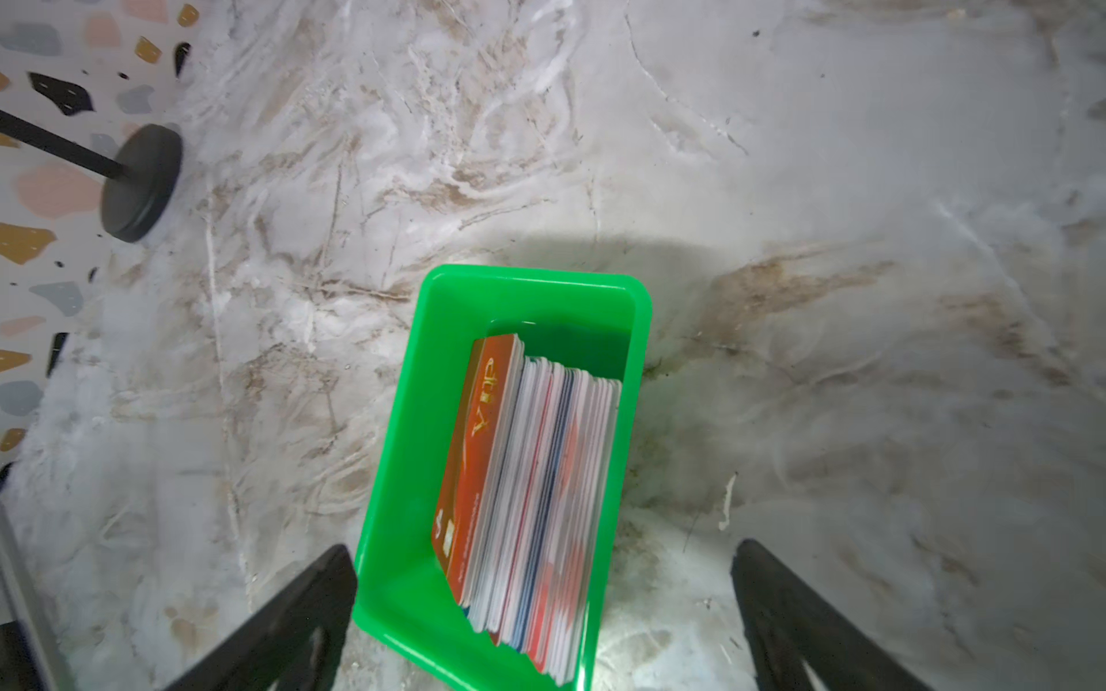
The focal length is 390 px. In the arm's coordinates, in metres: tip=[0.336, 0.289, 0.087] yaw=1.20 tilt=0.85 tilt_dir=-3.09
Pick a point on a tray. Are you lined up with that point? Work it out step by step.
Tray: at (526, 281)
Spot straight below the gripper: (586, 545)
Gap right in the image ~ -0.018 m
Gap up in the image ~ 0.082 m
Image right, in the arm's axes = (cos(yaw), sin(yaw)) = (cos(1.20), sin(1.20)) = (0.362, 0.932)
Image up, in the arm's axes = (-sin(yaw), cos(yaw)) = (-0.932, 0.362)
Move = gap right * image right + gap up * image up = -0.018 * (0.362, 0.932) + 0.082 * (-0.932, 0.362) = (-0.083, 0.013) m
Target = tip + move = (0.336, 0.289) + (-0.083, 0.013) = (0.253, 0.302) m
Distance to move = sqrt((-0.083)**2 + 0.013**2) = 0.084 m
Lined up (within 0.02 m)? 0.084 >= 0.02, so no
